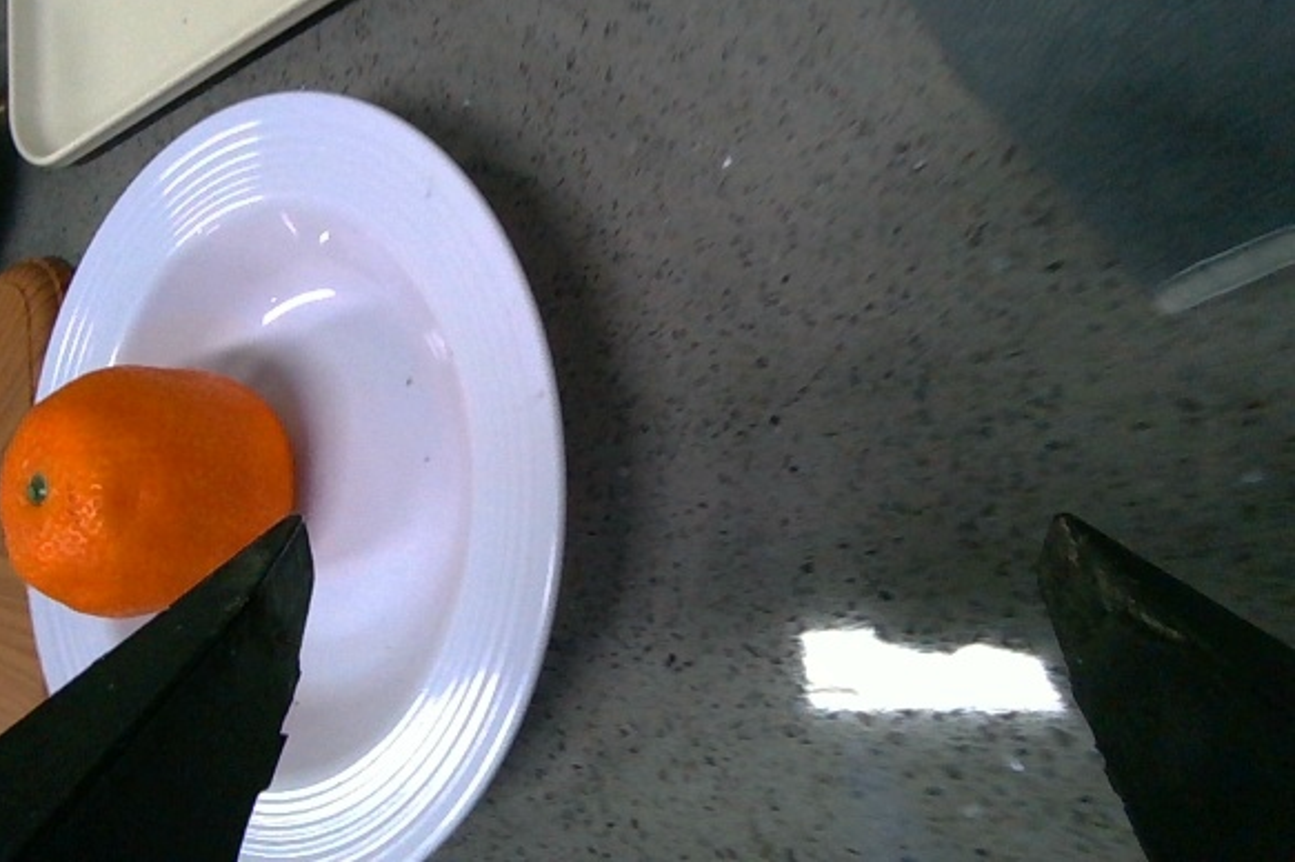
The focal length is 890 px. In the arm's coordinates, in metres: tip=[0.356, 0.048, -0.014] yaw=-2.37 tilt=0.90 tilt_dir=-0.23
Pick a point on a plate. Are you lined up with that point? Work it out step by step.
Plate: at (520, 465)
Going straight down, the gripper lands at: (889, 533)
Error right in the image ≈ -0.072 m
Error up in the image ≈ 0.013 m
Image right, in the arm's axes = (cos(yaw), sin(yaw)) = (cos(-2.37), sin(-2.37)) = (-0.717, -0.697)
Image up, in the arm's axes = (-sin(yaw), cos(yaw)) = (0.697, -0.717)
Move = error right * image right + error up * image up = -0.072 * (-0.717, -0.697) + 0.013 * (0.697, -0.717) = (0.061, 0.041) m
New position = tip + move = (0.356, 0.048) + (0.061, 0.041) = (0.417, 0.089) m
Distance to move = sqrt(0.061^2 + 0.041^2) = 0.073 m
Lined up (within 0.02 m)? 0.073 >= 0.02, so no
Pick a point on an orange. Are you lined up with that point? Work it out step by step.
Orange: at (143, 487)
Going straight down, the gripper lands at: (889, 533)
Error right in the image ≈ -0.166 m
Error up in the image ≈ 0.007 m
Image right, in the arm's axes = (cos(yaw), sin(yaw)) = (cos(-2.37), sin(-2.37)) = (-0.717, -0.697)
Image up, in the arm's axes = (-sin(yaw), cos(yaw)) = (0.697, -0.717)
Move = error right * image right + error up * image up = -0.166 * (-0.717, -0.697) + 0.007 * (0.697, -0.717) = (0.124, 0.111) m
New position = tip + move = (0.356, 0.048) + (0.124, 0.111) = (0.480, 0.159) m
Distance to move = sqrt(0.124^2 + 0.111^2) = 0.166 m
Lined up (within 0.02 m)? 0.166 >= 0.02, so no
